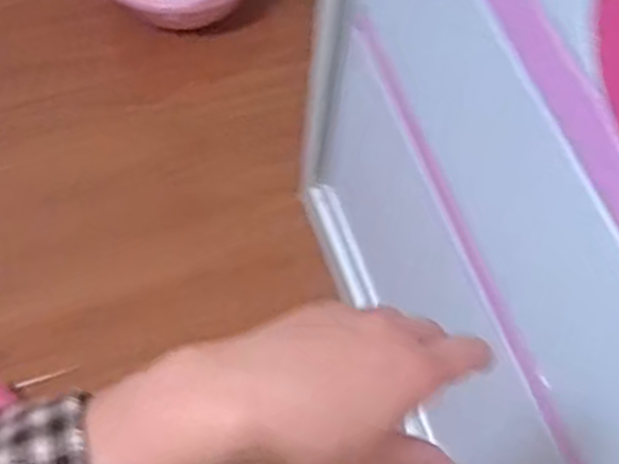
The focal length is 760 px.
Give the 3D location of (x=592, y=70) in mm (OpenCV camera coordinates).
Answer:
(203, -116, 559)

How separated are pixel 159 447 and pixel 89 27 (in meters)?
1.783

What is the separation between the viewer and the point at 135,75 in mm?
1785

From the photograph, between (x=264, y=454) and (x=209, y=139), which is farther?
(x=209, y=139)

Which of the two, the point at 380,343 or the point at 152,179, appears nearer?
the point at 380,343

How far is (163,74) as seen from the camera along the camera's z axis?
5.838ft

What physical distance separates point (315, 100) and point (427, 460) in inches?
38.34

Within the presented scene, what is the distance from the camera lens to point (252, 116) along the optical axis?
5.719 feet

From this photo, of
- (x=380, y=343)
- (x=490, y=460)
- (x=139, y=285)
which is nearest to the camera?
(x=380, y=343)

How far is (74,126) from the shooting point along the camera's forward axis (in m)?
1.707

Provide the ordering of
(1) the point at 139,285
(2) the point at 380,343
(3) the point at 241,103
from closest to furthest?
(2) the point at 380,343, (1) the point at 139,285, (3) the point at 241,103

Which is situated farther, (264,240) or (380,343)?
(264,240)

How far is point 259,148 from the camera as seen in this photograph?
5.583 ft

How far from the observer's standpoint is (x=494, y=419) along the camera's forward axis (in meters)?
1.107

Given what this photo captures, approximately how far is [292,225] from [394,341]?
1282mm

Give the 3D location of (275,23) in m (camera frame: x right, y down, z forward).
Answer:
(-0.087, -0.527, 1.908)

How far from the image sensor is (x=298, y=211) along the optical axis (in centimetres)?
161.3

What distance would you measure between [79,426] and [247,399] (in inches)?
2.62

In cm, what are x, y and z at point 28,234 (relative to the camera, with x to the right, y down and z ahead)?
(-59.6, 0.6, 156.9)

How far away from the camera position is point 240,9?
1.883 meters

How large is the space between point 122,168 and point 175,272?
0.894 feet

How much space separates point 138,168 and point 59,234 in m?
0.227

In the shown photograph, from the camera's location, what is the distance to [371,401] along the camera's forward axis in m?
0.305
